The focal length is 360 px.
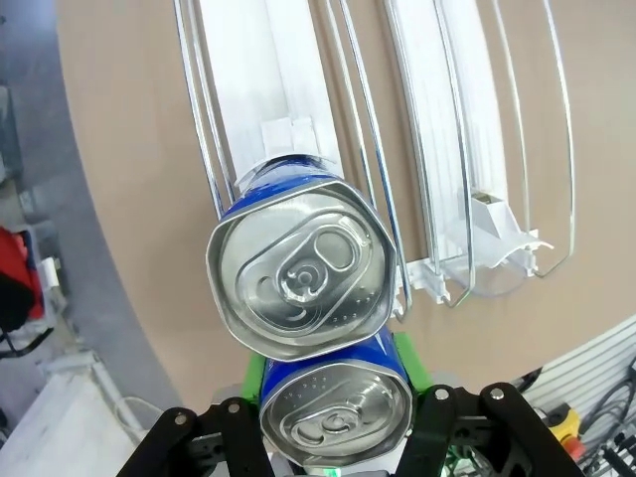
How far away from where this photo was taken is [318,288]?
9.5 cm

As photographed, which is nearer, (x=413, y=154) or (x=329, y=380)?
(x=329, y=380)

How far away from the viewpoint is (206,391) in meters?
0.273

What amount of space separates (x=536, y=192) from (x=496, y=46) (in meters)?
0.117

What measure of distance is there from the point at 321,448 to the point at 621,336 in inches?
27.63

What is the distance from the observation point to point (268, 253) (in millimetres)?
90

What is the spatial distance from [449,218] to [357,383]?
163 millimetres

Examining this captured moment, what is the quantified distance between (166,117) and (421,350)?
0.847 feet

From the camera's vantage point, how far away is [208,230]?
229 millimetres

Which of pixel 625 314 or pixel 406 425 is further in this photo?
pixel 625 314

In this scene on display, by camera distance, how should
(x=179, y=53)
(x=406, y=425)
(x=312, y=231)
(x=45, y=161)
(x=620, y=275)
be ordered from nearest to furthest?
(x=312, y=231), (x=406, y=425), (x=179, y=53), (x=620, y=275), (x=45, y=161)

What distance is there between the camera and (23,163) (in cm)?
97.9

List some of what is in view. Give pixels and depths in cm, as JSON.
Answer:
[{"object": "held can", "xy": [337, 418], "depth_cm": 11.3}]

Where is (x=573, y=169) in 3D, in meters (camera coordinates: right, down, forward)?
(0.206, -0.072, 0.242)

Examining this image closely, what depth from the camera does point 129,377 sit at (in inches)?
51.73

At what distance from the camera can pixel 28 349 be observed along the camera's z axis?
3.430 feet

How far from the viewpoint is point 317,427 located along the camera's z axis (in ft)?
0.375

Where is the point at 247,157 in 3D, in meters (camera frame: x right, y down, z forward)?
(-0.047, -0.061, 0.211)
